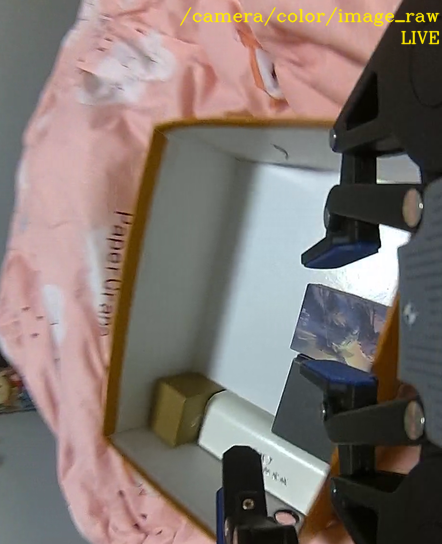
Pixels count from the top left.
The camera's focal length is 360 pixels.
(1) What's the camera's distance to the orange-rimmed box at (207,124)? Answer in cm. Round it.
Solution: 25 cm.
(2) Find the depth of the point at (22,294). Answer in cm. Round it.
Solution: 72 cm.
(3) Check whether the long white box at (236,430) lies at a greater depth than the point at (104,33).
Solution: No.
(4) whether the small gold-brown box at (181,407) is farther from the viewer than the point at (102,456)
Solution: No.
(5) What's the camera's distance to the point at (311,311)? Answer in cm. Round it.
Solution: 28 cm.
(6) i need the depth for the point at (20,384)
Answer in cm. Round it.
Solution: 175 cm.
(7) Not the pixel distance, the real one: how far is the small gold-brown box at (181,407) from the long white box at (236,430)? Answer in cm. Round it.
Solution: 6 cm.
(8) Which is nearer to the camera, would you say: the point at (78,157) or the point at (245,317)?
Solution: The point at (245,317).
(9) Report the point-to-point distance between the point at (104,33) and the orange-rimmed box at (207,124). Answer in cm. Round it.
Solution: 53 cm.
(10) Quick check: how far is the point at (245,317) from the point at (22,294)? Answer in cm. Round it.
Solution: 60 cm.
